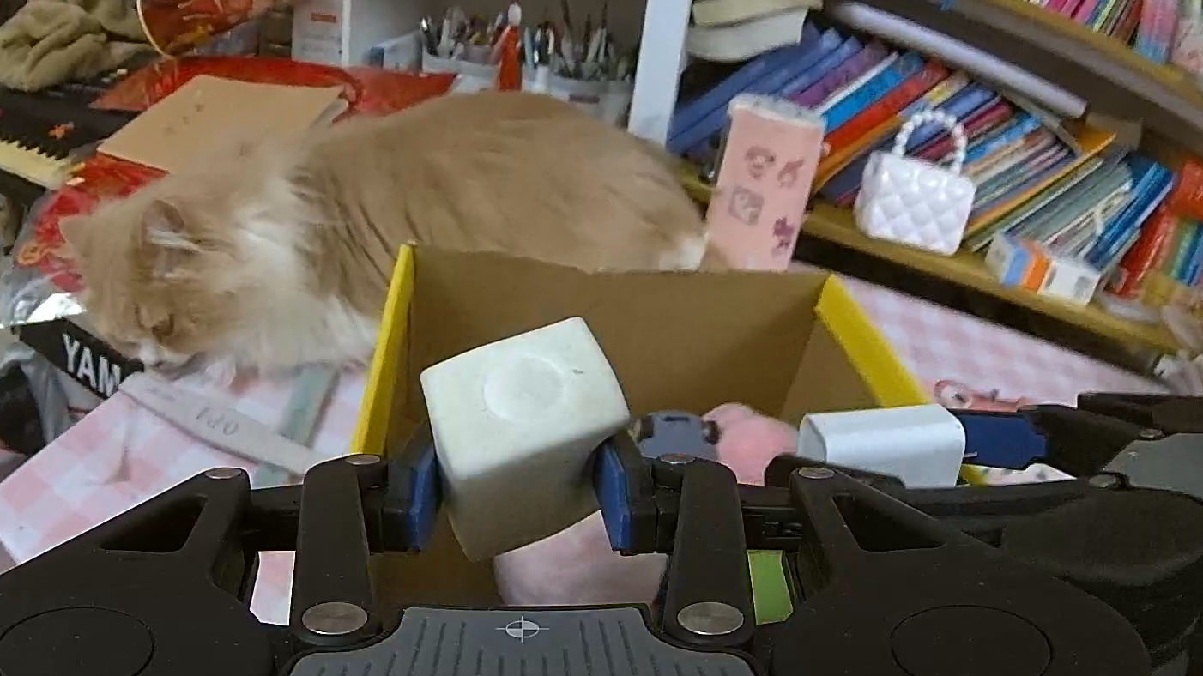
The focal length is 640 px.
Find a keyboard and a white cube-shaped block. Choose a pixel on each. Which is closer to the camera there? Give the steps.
Keyboard: at (8, 131), depth: about 68.2 cm
White cube-shaped block: at (526, 426), depth: about 11.9 cm
Comparison: 11.9 < 68.2
Closer: white cube-shaped block
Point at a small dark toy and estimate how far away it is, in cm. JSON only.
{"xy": [672, 426], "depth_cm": 31.4}
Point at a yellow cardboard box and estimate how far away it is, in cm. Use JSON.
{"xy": [851, 335], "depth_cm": 29.9}
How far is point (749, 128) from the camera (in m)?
0.476
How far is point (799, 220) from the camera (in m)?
0.504
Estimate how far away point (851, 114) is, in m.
0.602
